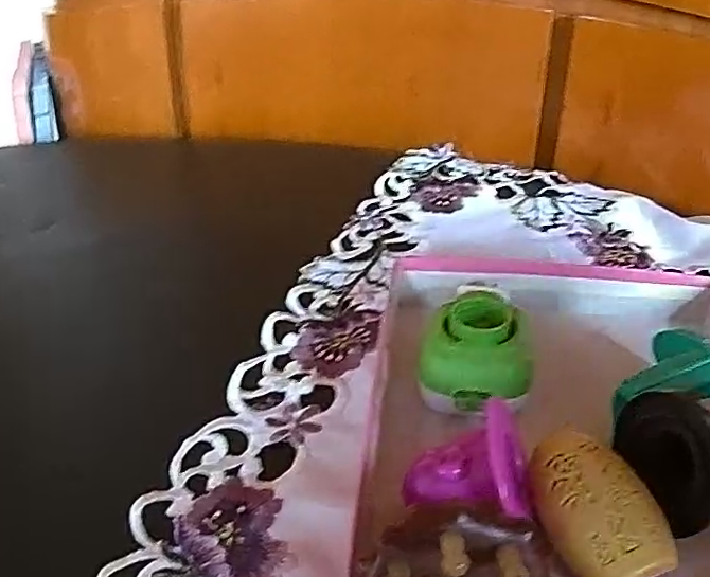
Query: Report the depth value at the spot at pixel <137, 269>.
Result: 43.4 cm
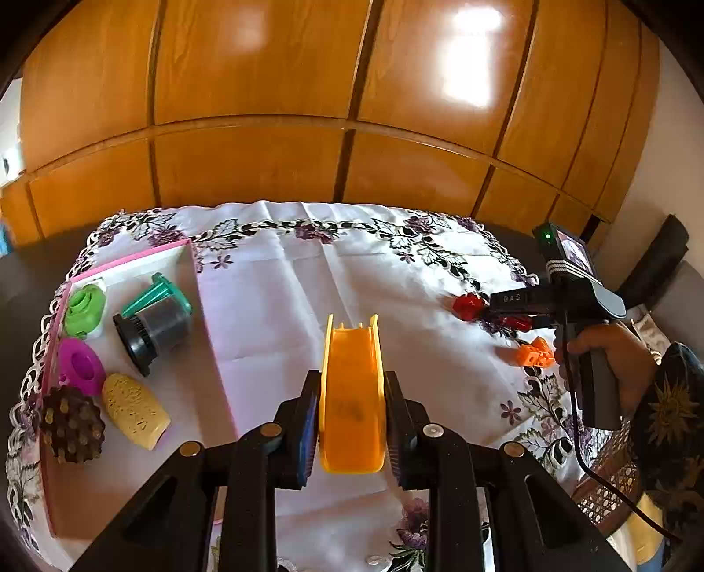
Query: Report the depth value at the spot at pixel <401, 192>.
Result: 56.4 cm
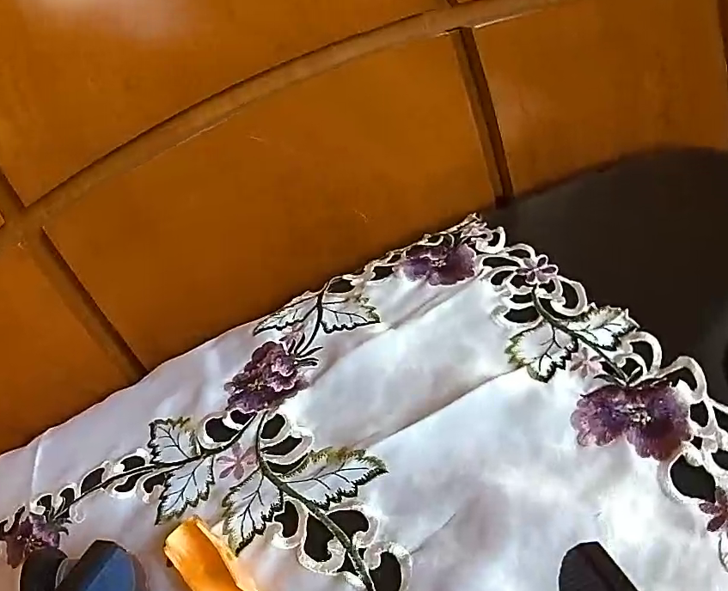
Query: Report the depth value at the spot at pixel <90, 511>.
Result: 29.5 cm
